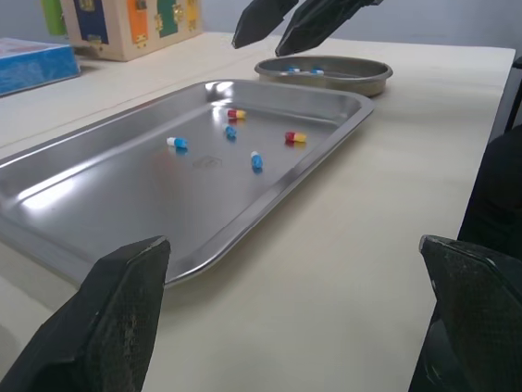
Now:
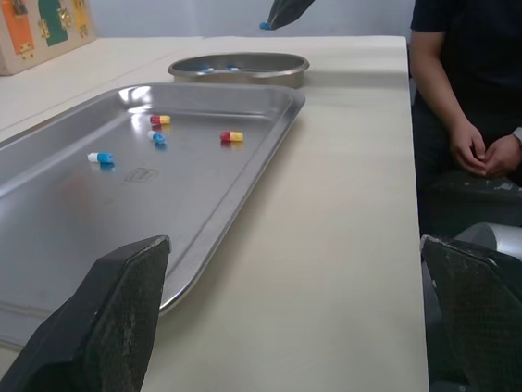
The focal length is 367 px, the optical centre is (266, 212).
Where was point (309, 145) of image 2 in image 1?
[368, 154]
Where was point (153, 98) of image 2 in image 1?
[234, 93]
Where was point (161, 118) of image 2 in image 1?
[238, 112]
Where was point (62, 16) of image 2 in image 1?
[176, 11]
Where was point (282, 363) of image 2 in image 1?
[275, 345]
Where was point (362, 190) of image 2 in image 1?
[405, 205]
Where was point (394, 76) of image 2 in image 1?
[488, 93]
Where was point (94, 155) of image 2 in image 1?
[172, 139]
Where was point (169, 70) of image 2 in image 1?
[256, 69]
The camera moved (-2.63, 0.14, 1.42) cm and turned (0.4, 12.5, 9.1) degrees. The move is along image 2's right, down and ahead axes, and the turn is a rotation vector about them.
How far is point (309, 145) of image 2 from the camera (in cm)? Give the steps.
Match in image 1: (368, 154)
Lens distortion: small
With the camera's turn undone = (368, 154) rotated by (-0.4, -12.5, -9.1) degrees = (276, 150)
Shift in x = 276 − 309 = -33 px
Pixels from centre = 276 − 266 = 10 px
Depth = (focal length × move right − pixels from centre × move ahead) ÷ shift = (367 × (-2.63) − 10 × 1.42) ÷ (-33) = (-965.21 − 14.2) ÷ (-33) = -979.41 ÷ (-33) = 29.7 cm
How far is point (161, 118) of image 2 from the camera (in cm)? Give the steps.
Match in image 1: (238, 112)
Lens distortion: small
With the camera's turn undone = (238, 112) rotated by (-0.4, -12.5, -9.1) degrees = (139, 123)
Shift in x = 139 − 161 = -22 px
Pixels from centre = 139 − 266 = -127 px
Depth = (focal length × move right − pixels from centre × move ahead) ÷ shift = (367 × (-2.63) − (-127) × 1.42) ÷ (-22) = (-965.21 − (-180.34)) ÷ (-22) = -784.87 ÷ (-22) = 35.7 cm
